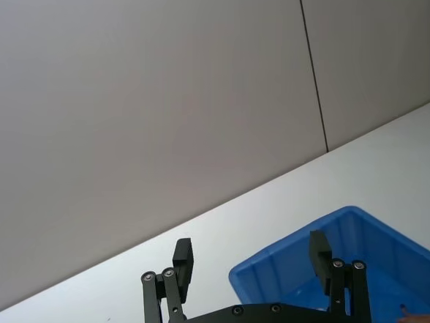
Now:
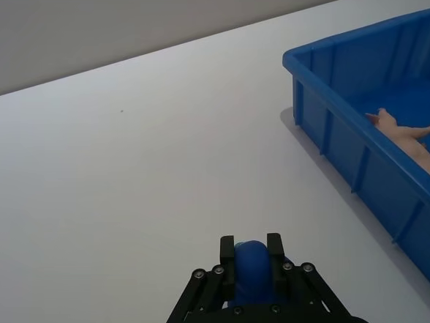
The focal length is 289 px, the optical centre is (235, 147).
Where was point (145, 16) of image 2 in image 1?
[136, 216]
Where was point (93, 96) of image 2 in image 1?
[89, 301]
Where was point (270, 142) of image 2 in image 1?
out of view
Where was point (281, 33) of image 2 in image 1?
[248, 212]
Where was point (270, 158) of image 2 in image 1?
out of view
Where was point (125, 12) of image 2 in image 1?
[119, 217]
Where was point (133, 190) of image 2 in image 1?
out of view
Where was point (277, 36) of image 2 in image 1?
[245, 216]
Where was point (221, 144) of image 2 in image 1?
out of view
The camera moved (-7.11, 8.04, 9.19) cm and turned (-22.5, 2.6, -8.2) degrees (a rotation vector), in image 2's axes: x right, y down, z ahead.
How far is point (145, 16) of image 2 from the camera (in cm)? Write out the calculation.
Same point in image 1: (136, 216)
Lens distortion: small
With the camera's turn undone = (136, 216) rotated by (22.5, -2.6, 8.2) degrees = (121, 85)
Shift in y = 85 − 16 = 69 px
Pixels from centre = 85 − 147 = -62 px
Depth = (focal length × move down − pixels from centre × move ahead) ÷ shift = (289 × 8.04 − (-62) × 9.19) ÷ 69 = (2323.56 − (-569.78)) ÷ 69 = 2893.34 ÷ 69 = 41.9 cm
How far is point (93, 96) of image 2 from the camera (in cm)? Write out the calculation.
Same point in image 1: (89, 301)
Lens distortion: small
With the camera's turn undone = (89, 301) rotated by (22.5, -2.6, 8.2) degrees = (77, 157)
Shift in y = 157 − 96 = 61 px
Pixels from centre = 157 − 147 = 10 px
Depth = (focal length × move down − pixels from centre × move ahead) ÷ shift = (289 × 8.04 − 10 × 9.19) ÷ 61 = (2323.56 − 91.9) ÷ 61 = 2231.66 ÷ 61 = 36.6 cm
